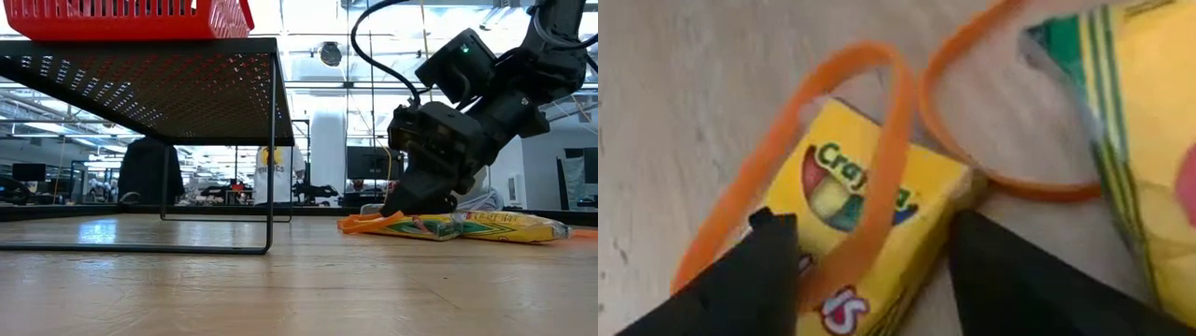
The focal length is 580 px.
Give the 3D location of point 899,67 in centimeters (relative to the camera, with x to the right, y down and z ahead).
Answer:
(0.0, -2.3, 13.2)

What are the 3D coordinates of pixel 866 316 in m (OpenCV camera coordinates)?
(-0.006, 0.027, 0.106)

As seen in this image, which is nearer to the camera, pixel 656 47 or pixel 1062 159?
pixel 1062 159

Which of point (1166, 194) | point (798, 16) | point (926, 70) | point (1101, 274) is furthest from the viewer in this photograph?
point (798, 16)

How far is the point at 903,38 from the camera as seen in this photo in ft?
0.445

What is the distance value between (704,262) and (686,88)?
0.167 ft

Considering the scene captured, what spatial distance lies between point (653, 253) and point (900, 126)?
72 mm

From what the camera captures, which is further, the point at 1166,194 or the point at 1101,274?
the point at 1101,274

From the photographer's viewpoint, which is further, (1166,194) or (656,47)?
(656,47)

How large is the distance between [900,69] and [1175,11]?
0.196 feet

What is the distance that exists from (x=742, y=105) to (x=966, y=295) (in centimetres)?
7.9

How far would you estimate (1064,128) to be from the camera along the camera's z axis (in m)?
0.118

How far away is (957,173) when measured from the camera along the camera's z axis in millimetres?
112

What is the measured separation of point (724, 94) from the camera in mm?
149

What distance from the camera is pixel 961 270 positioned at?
101 mm

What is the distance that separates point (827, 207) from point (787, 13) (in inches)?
2.43

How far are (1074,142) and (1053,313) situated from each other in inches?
2.04

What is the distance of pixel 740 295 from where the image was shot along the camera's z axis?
0.228ft

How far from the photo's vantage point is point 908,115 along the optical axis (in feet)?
0.409

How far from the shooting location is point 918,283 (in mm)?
112

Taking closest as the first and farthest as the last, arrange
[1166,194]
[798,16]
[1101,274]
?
[1166,194]
[1101,274]
[798,16]

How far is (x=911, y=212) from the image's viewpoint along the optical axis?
11.1 cm

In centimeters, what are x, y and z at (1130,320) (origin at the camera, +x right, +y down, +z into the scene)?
(2.6, 1.7, 7.0)
